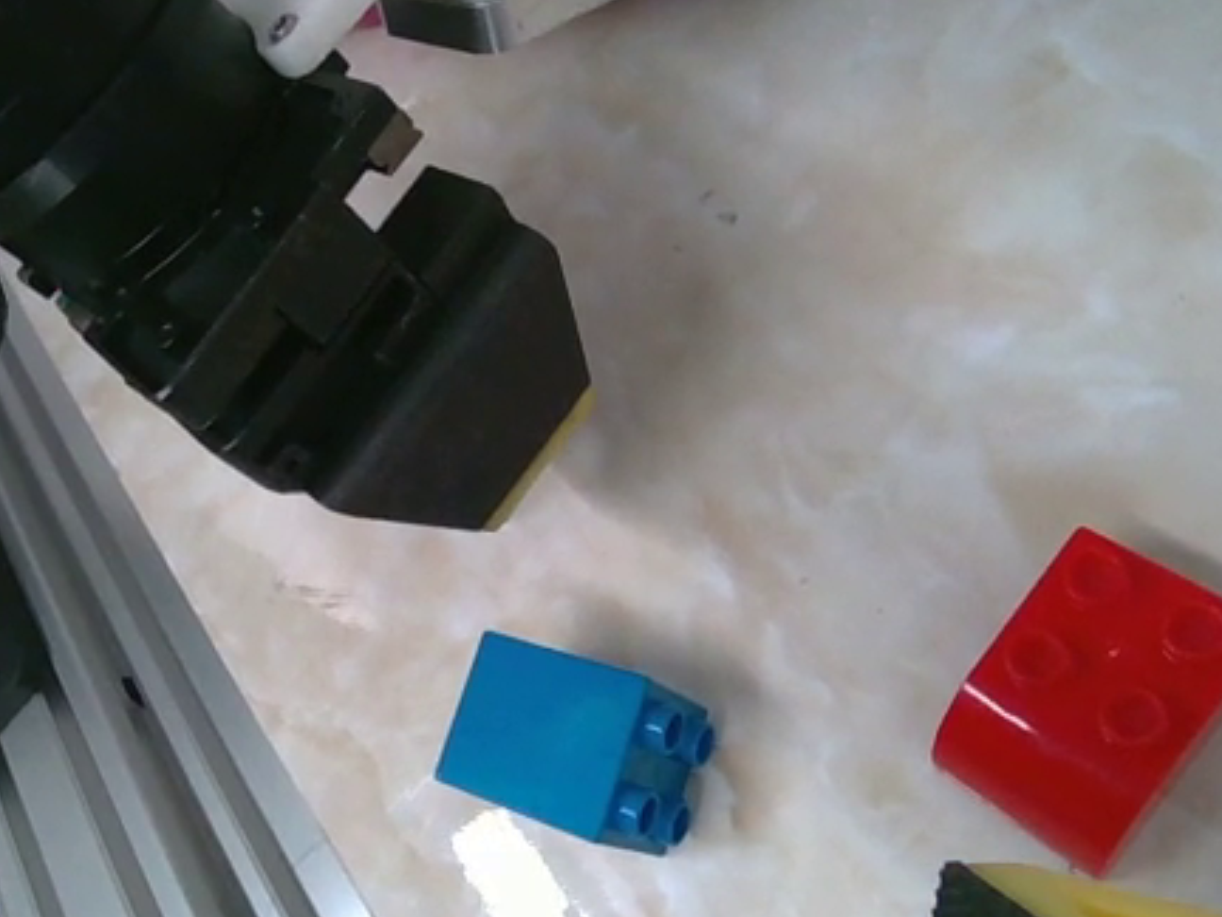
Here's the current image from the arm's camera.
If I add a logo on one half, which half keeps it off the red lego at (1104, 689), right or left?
left
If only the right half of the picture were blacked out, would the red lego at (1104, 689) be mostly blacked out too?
yes
